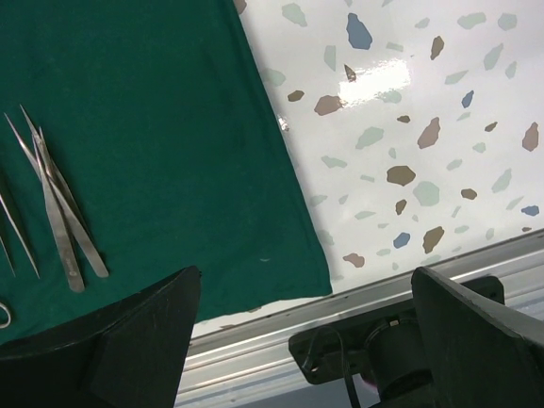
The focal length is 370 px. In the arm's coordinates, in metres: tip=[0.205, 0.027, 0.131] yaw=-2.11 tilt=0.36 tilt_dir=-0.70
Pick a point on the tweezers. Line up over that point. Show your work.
Tweezers: at (61, 209)
Going straight down, the gripper lands at: (296, 170)
Offset right in the image ≈ -0.162 m
Offset up in the image ≈ -0.023 m
Image right, in the arm's axes = (cos(yaw), sin(yaw)) = (cos(-2.11), sin(-2.11)) = (-0.513, -0.858)
Image up, in the arm's axes = (-sin(yaw), cos(yaw)) = (0.858, -0.513)
Move = offset right × image right + offset up × image up = -0.162 × (-0.513, -0.858) + (-0.023) × (0.858, -0.513) = (0.063, 0.151) m
Target = tip + move = (0.205, 0.027) + (0.063, 0.151) = (0.268, 0.178) m
Length of the move = √(0.063² + 0.151²) = 0.164 m
Lined up before the move (within 0.02 m)? 0.164 ≥ 0.02, so no
